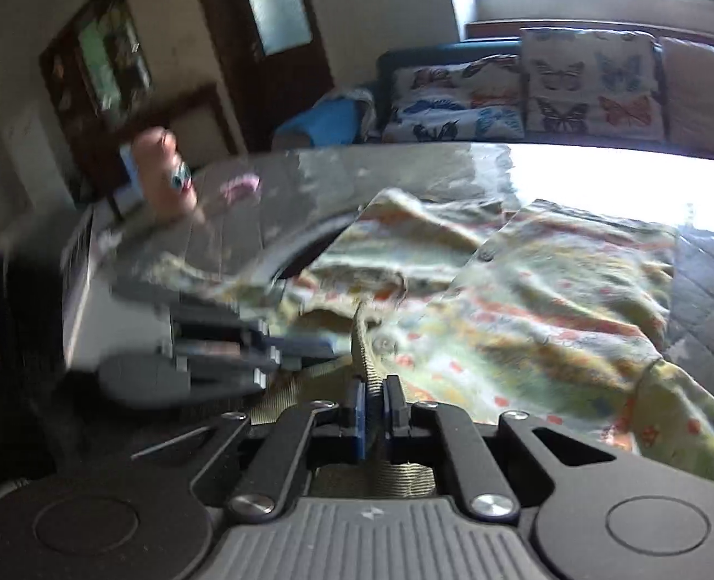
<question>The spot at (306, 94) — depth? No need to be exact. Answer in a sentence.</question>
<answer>The spot at (306, 94) appears at a camera distance of 253 centimeters.</answer>
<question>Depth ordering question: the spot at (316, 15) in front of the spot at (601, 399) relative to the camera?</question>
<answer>no</answer>
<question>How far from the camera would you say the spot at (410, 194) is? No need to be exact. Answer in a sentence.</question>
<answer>The spot at (410, 194) is at a depth of 49 centimeters.</answer>
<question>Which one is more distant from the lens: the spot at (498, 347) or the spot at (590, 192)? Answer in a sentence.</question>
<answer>Of the spot at (498, 347) and the spot at (590, 192), the more remote from the camera is the spot at (590, 192).</answer>
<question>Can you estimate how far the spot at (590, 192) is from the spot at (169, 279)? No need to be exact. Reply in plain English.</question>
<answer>Straight-line distance, the spot at (169, 279) to the spot at (590, 192): 52 centimeters.</answer>
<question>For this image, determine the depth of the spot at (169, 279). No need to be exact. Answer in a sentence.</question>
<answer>From the lens, the spot at (169, 279) is about 47 centimeters away.</answer>
